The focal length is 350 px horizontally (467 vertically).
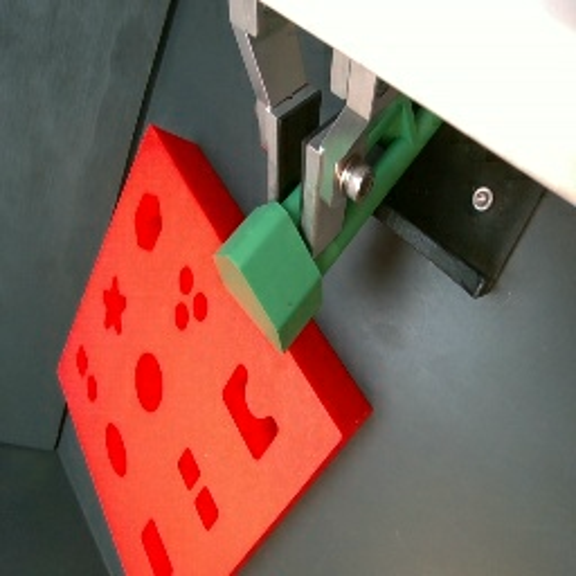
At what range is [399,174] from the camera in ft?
0.588

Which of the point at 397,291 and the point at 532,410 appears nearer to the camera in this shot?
the point at 532,410

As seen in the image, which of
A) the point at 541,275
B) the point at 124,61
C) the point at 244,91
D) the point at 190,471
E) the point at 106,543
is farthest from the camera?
the point at 106,543

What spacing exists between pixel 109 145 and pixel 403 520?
1.188 ft

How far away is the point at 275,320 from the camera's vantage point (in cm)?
14.0

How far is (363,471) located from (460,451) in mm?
62

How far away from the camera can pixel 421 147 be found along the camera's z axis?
0.185 metres

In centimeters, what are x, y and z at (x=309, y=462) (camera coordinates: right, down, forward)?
(1.6, 7.3, 19.9)

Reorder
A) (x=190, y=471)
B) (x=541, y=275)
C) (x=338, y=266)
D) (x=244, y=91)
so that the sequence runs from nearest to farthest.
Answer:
(x=541, y=275), (x=338, y=266), (x=190, y=471), (x=244, y=91)

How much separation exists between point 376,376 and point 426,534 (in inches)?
2.96

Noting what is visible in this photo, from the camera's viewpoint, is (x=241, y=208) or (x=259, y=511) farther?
(x=241, y=208)

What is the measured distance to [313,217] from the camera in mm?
142

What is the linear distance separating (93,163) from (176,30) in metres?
0.131

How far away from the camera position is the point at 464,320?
19.9cm

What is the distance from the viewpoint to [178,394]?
25.9 cm

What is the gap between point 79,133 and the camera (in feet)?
1.146

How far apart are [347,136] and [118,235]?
243 millimetres

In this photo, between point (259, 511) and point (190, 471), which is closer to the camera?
point (259, 511)

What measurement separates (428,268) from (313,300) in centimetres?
9.1

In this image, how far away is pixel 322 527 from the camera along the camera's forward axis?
249 mm

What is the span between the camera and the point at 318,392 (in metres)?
0.198

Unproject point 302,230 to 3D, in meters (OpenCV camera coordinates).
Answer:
(0.009, -0.019, 0.151)

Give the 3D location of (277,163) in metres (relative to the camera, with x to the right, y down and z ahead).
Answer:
(-0.001, -0.041, 0.152)
